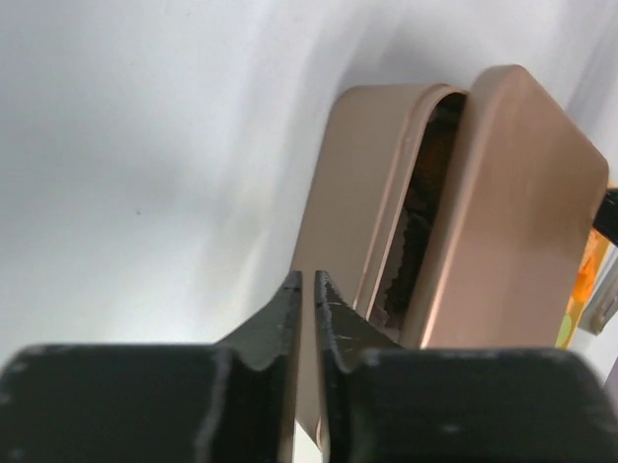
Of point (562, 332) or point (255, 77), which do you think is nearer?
point (255, 77)

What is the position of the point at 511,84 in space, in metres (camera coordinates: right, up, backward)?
(0.088, 0.064, -0.166)

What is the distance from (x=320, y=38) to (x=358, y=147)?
0.056 m

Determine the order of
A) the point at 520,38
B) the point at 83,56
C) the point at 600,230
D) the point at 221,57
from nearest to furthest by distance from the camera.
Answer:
the point at 83,56 → the point at 221,57 → the point at 520,38 → the point at 600,230

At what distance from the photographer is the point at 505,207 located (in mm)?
187

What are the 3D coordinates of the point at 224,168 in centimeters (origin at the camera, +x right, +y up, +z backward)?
(-3.8, 2.8, -17.3)

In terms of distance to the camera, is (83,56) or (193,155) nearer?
(83,56)

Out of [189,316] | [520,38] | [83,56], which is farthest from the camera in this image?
[520,38]

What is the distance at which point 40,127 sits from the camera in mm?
132

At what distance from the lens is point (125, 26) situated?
138 mm

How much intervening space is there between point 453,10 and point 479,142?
11.1 cm

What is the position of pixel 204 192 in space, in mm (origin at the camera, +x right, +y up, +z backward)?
(-46, 17, -170)

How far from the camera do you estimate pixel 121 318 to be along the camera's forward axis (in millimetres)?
165

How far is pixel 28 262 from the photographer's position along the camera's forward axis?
140mm

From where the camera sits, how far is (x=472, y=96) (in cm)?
16.8

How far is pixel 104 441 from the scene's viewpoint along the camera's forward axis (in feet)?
0.098

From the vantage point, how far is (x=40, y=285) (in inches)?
5.69

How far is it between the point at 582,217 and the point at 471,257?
13.1cm

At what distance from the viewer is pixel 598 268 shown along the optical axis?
434mm

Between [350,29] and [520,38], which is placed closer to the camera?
[350,29]

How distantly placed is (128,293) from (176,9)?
0.115 metres

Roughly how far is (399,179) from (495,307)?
10.1 cm
